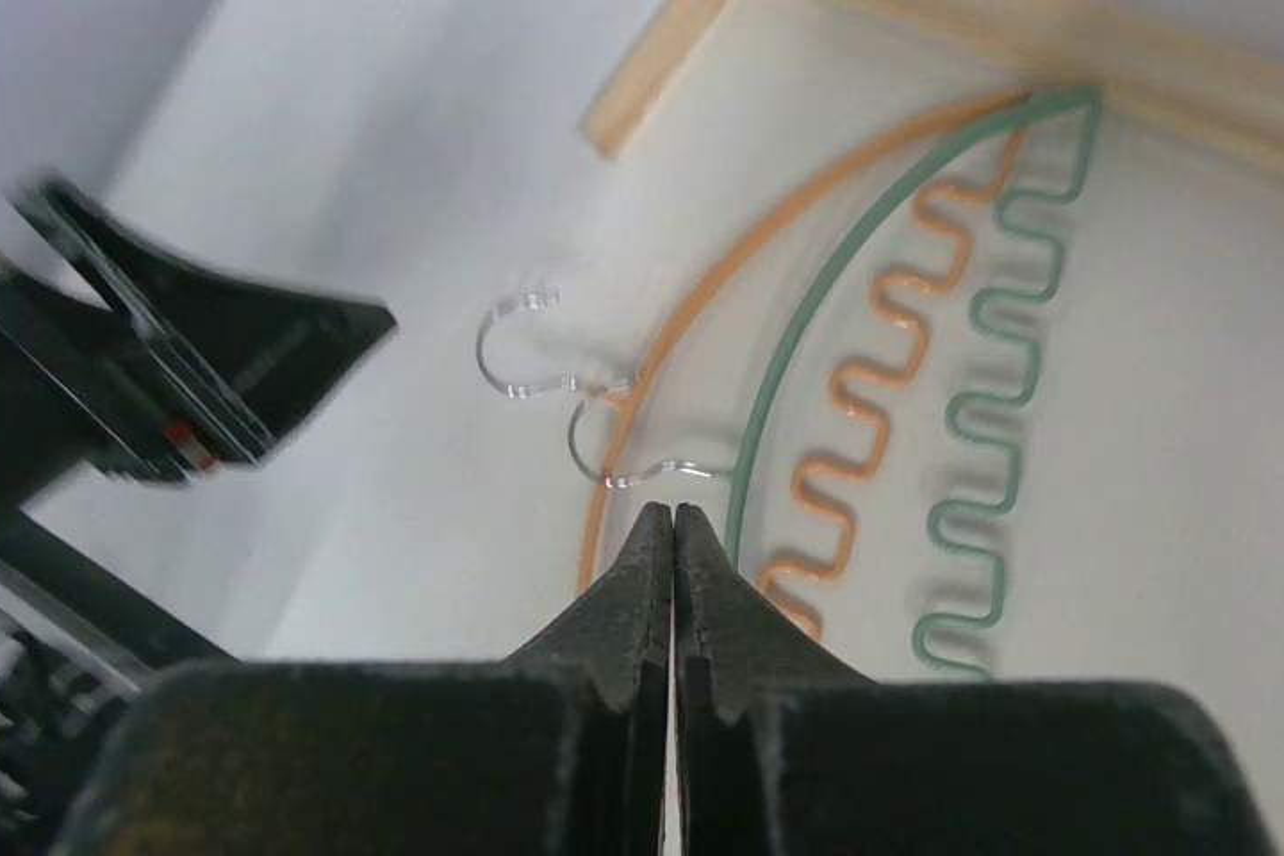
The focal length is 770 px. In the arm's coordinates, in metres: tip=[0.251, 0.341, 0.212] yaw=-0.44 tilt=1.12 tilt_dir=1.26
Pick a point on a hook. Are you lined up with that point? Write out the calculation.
Hook: pixel (673, 464)
Spot straight below the gripper: (788, 559)
Error right in the picture ≈ -0.053 m
Error up in the picture ≈ 0.044 m
Picture right, in the arm's axes = (cos(yaw), sin(yaw)) = (cos(-0.44), sin(-0.44)) = (0.905, -0.426)
Picture up, in the arm's axes = (-sin(yaw), cos(yaw)) = (0.426, 0.905)
Move = error right · picture right + error up · picture up = -0.053 · (0.905, -0.426) + 0.044 · (0.426, 0.905) = (-0.029, 0.062) m
Goal = tip + move = (0.251, 0.341) + (-0.029, 0.062) = (0.222, 0.403) m
Length of the move = √((-0.029)² + 0.062²) = 0.068 m
Lined up (within 0.02 m)? 0.068 ≥ 0.02, so no
